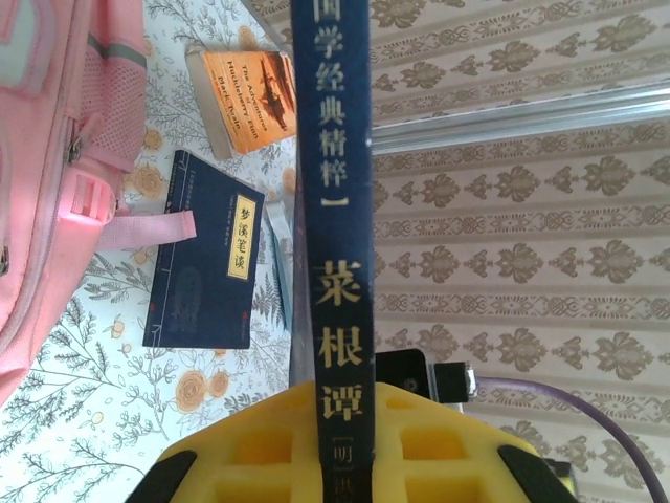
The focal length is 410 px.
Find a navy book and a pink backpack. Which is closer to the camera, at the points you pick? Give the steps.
Navy book: at (205, 272), depth ~ 41.0 cm
Pink backpack: at (73, 67), depth ~ 24.9 cm
Compare the depths: 24.9 < 41.0
Closer: pink backpack
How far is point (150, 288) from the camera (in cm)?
35.9
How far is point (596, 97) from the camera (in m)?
0.658
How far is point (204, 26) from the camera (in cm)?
42.9
